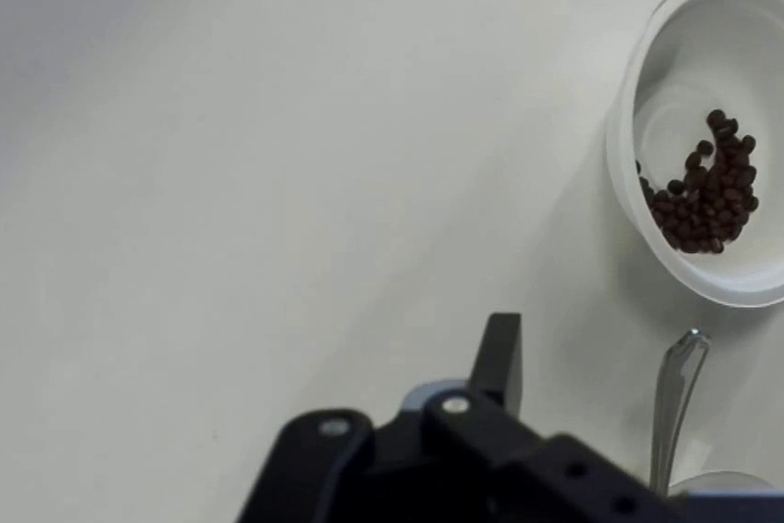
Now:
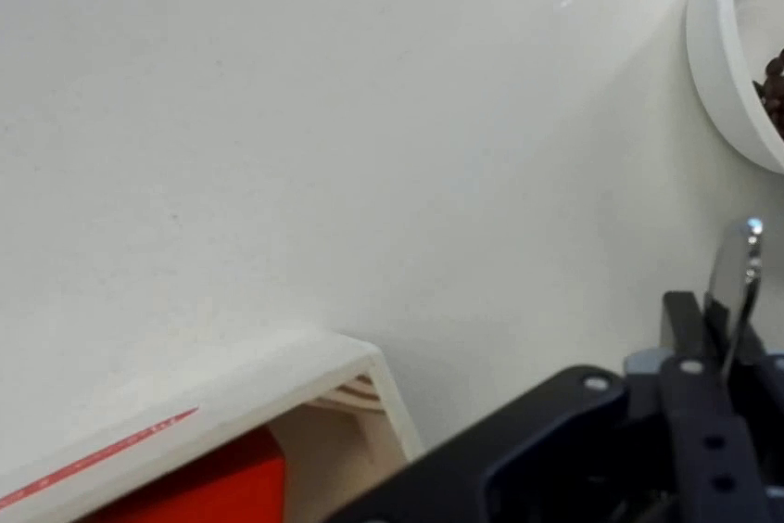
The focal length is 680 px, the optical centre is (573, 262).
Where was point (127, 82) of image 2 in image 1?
[154, 342]
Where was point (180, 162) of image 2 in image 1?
[206, 391]
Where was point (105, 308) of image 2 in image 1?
[172, 514]
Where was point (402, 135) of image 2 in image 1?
[376, 316]
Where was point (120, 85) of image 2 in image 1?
[149, 346]
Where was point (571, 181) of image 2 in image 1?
[522, 310]
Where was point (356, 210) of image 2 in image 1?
[349, 387]
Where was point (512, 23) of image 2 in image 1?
[455, 194]
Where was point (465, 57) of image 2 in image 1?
[419, 235]
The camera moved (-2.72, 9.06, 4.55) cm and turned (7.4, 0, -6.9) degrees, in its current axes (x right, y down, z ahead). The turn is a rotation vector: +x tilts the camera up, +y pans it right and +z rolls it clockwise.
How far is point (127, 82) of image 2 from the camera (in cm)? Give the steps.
Same point in image 1: (154, 342)
Lens distortion: small
Without the rotation = (154, 342) rotated by (-7.4, 0, 6.9) degrees = (134, 380)
Shift in y = 380 - 82 = 298 px
Pixels from centre = 380 - 262 = 118 px
Depth = (focal length * move down - pixels from centre * move ahead) / shift = (680 * 9.06 - 118 * 4.55) / 298 = (6160.8 - 536.9) / 298 = 5623.9 / 298 = 18.9 cm
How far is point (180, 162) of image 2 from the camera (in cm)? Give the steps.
Same point in image 1: (206, 391)
Lens distortion: small
Without the rotation = (206, 391) rotated by (-7.4, 0, 6.9) degrees = (177, 437)
Shift in y = 437 - 162 = 275 px
Pixels from centre = 437 - 262 = 175 px
Depth = (focal length * move down - pixels from centre * move ahead) / shift = (680 * 9.06 - 175 * 4.55) / 275 = (6160.8 - 796.25) / 275 = 5364.55 / 275 = 19.5 cm
